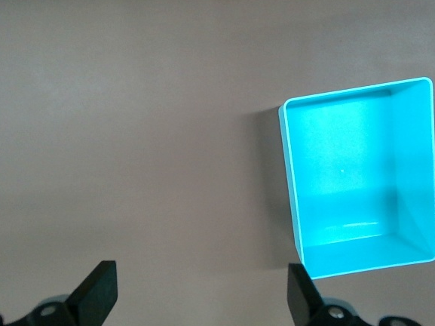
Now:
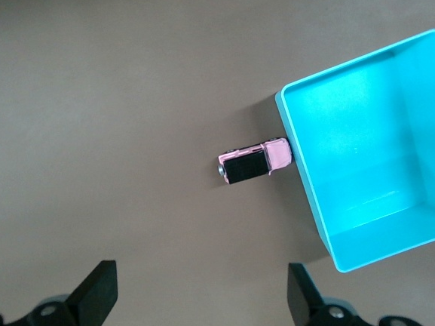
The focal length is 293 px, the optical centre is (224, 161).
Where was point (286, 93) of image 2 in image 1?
[288, 107]
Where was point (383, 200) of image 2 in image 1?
[359, 224]
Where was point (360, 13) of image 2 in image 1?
[368, 52]
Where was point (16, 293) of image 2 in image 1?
[3, 241]
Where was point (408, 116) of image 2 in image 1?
[395, 152]
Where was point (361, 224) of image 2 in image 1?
[335, 242]
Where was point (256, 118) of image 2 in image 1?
[258, 125]
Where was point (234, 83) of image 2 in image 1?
[244, 89]
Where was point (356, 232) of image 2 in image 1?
[329, 248]
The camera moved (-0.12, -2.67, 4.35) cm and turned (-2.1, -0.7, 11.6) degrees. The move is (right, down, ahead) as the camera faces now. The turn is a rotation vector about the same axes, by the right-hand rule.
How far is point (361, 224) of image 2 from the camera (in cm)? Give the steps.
In image 1: (335, 242)
Lens distortion: small
Corrected for the turn = (335, 242) rotated by (2.1, 0.7, -11.6) degrees = (351, 207)
Shift in y = 207 - 224 = -17 px
Pixels from centre = 207 - 161 = 46 px
Depth = (focal length · move down - pixels from centre · move ahead) / shift = (293 · (-2.67) - 46 · 4.35) / (-17) = (-782.31 - 200.1) / (-17) = -982.41 / (-17) = 57.8 cm
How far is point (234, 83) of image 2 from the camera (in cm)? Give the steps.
In image 1: (244, 89)
Lens distortion: small
Corrected for the turn = (244, 89) rotated by (2.1, 0.7, -11.6) degrees = (232, 75)
Shift in y = 75 - 83 = -8 px, too small to triangulate
Depth by eye ≈ 51.1 cm
